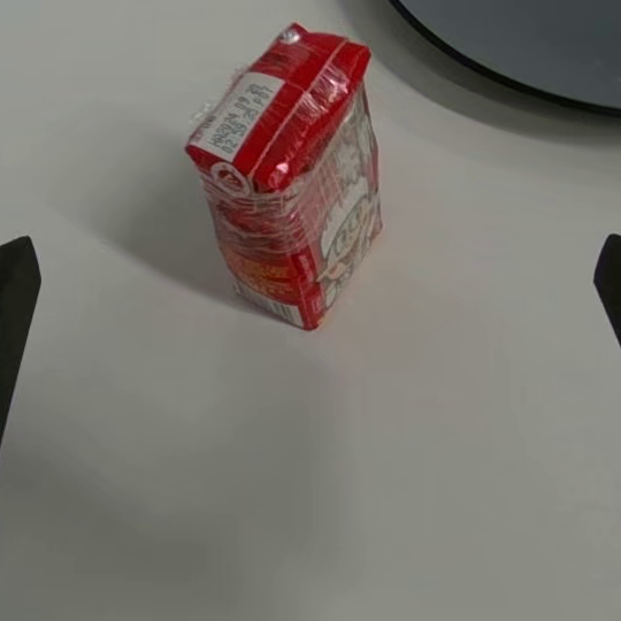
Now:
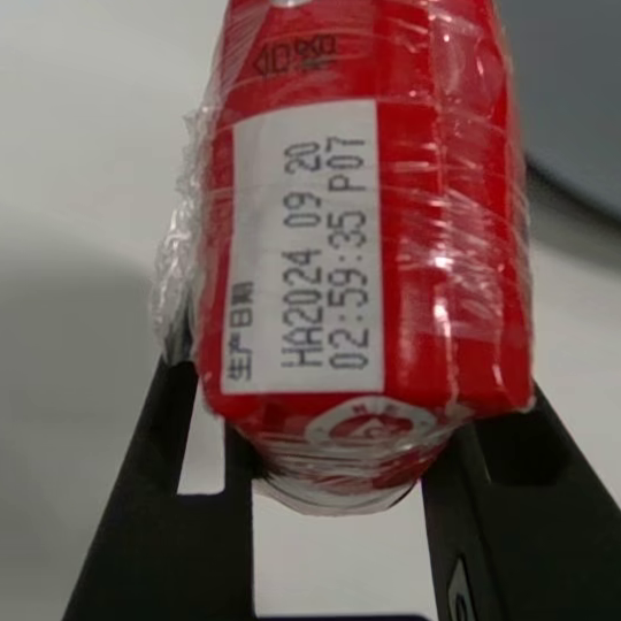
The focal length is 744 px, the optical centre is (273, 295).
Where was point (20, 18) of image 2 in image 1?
out of view
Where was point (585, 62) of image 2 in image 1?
out of view
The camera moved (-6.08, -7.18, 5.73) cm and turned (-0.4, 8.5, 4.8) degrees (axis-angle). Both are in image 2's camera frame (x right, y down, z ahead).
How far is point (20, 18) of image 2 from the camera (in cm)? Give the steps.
In image 1: out of view, so can't triangulate
Estimated depth ≈ 28.0 cm
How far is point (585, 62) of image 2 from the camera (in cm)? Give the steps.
In image 1: out of view, so can't triangulate
Estimated depth ≈ 25.5 cm
